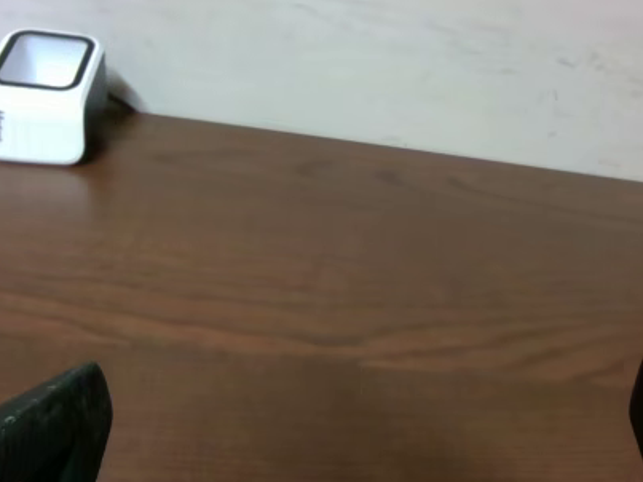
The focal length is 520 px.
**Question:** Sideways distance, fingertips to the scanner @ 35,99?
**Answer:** I'd say 27.0 centimetres left.

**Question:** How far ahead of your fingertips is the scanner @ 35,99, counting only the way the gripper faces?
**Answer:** Close to 34.7 centimetres.

